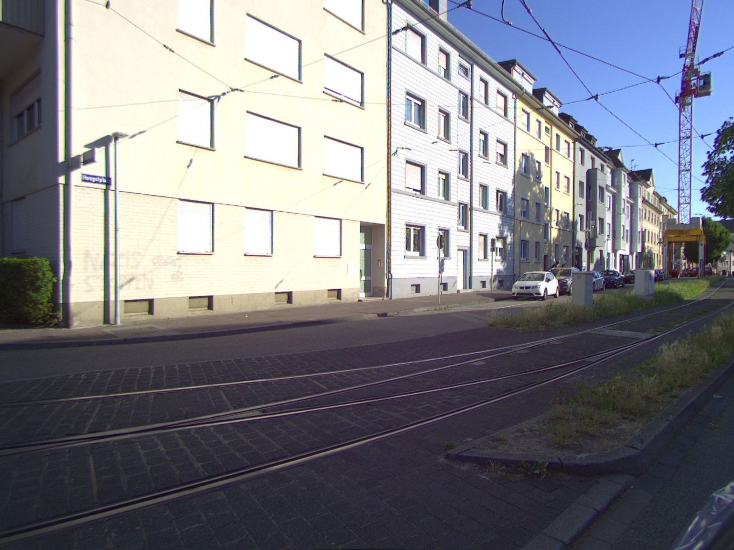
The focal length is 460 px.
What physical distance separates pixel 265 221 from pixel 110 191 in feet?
16.1

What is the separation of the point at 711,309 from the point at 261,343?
17671 mm

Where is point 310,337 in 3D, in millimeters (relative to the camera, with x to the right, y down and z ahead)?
(-1251, 1342, 10115)

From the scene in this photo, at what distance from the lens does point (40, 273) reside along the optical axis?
34.2 feet

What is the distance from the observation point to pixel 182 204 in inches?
507

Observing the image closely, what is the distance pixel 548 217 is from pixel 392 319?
27582mm

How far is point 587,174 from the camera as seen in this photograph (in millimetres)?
45538

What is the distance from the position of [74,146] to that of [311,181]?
7.71m

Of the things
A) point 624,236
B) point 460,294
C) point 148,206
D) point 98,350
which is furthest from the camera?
point 624,236

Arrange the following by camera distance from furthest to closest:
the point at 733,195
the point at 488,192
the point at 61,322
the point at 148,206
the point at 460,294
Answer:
1. the point at 733,195
2. the point at 488,192
3. the point at 460,294
4. the point at 148,206
5. the point at 61,322

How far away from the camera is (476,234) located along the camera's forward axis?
88.3ft

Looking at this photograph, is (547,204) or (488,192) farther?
(547,204)

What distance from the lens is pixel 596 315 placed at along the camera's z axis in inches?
547

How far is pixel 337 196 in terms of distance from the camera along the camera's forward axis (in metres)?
17.7

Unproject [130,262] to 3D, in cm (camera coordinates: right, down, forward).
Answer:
(-612, -30, 1174)

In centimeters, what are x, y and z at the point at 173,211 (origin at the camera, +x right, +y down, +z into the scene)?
(-538, -171, 1258)

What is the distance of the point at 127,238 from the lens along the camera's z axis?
11.7 metres

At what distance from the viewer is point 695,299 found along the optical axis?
2315 cm

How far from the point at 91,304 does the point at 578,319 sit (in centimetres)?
1286

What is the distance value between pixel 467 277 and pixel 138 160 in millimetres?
19148

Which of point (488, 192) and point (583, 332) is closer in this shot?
point (583, 332)

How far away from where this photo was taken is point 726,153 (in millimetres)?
35906

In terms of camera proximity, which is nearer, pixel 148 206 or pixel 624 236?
pixel 148 206
